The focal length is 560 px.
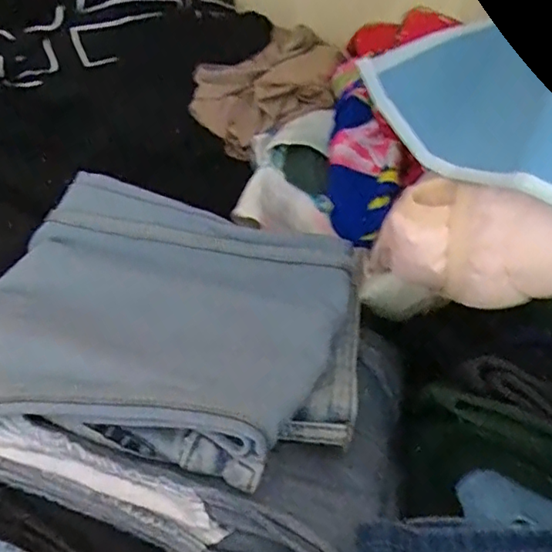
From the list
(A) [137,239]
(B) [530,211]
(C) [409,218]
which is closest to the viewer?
(B) [530,211]

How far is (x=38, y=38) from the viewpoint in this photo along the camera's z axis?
0.445 meters

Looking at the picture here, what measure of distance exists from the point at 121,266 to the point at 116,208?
2.23 inches

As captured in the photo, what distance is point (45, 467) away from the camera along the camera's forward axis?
27.7 cm

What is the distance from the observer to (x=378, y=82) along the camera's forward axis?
1.018 ft

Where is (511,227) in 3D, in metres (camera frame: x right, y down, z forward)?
(0.111, -0.023, 0.264)

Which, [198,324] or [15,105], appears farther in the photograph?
[15,105]

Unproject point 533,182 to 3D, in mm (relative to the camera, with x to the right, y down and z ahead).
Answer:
(112, -41, 245)

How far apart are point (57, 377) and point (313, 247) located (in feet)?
0.591

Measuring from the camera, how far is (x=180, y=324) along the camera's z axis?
328 mm

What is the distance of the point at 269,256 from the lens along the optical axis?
384 millimetres

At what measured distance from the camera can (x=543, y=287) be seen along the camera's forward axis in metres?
0.275

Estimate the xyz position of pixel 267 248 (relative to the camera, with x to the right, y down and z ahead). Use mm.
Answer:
(-6, -19, 388)

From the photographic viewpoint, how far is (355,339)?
1.212 ft

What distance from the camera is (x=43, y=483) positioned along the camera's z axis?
28.2cm

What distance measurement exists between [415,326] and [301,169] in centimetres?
15.3

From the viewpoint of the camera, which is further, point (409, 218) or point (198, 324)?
point (198, 324)

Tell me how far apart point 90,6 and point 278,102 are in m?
0.167

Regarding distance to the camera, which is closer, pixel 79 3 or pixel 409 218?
pixel 409 218

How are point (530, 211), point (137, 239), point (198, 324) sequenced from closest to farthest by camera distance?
point (530, 211), point (198, 324), point (137, 239)

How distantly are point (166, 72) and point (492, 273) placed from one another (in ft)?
1.285

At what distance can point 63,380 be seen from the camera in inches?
10.78

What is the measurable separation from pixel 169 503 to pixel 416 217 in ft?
0.602
